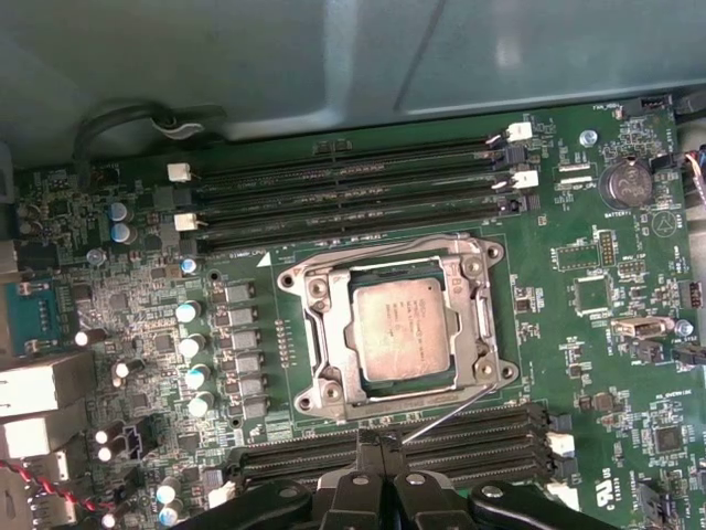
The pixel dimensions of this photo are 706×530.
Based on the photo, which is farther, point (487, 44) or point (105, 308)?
point (105, 308)

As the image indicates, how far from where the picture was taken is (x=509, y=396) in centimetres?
20.2

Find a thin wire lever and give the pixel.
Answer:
(451,414)

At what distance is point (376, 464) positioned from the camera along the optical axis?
127mm

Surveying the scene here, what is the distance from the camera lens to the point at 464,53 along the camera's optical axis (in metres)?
0.139

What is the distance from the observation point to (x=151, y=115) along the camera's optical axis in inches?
6.05

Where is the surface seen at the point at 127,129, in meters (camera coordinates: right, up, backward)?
(-0.087, 0.054, -0.166)

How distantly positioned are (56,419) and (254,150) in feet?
0.446

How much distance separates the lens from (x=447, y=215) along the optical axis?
194 mm

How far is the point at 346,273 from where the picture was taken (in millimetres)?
189

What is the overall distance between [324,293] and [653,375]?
6.36 inches

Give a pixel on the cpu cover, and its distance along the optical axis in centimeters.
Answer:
(463,289), 19.2 centimeters

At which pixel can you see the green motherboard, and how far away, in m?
[596,366], 0.204 m

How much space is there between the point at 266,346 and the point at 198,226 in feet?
0.196

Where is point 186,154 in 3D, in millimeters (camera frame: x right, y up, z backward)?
(-74, 51, -192)

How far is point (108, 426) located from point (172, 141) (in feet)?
0.409

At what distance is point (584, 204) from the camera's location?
0.202 m

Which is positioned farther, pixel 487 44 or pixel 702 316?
pixel 702 316

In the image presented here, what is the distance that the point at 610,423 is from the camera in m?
0.204
